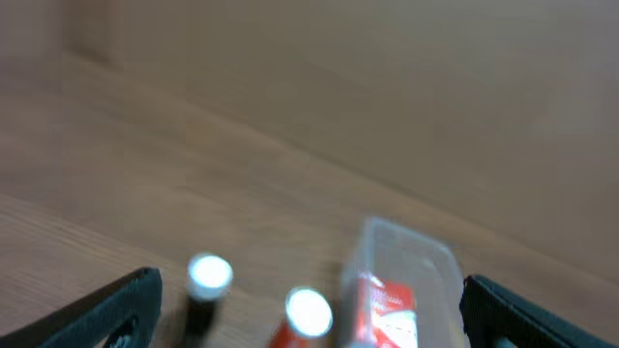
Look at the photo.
Input: Of the two upright gridlines in a rule-of-thirds overlay, which one, right or left, is closer to the container at pixel (424, 317)?
Output: right
Input: If one sentence says the dark bottle at pixel (209, 270) is not left of centre and another says the dark bottle at pixel (209, 270) is not right of centre, which sentence is wrong, the second or the first?
Output: the first
Input: To push the dark bottle at pixel (209, 270) away from the gripper, which side of it should your hand go on, right or left, as seen from the camera?
Output: right
Input: If you kept only the pixel columns with index above width / 2, would the part of the container at pixel (424, 317) still be visible?
Output: yes
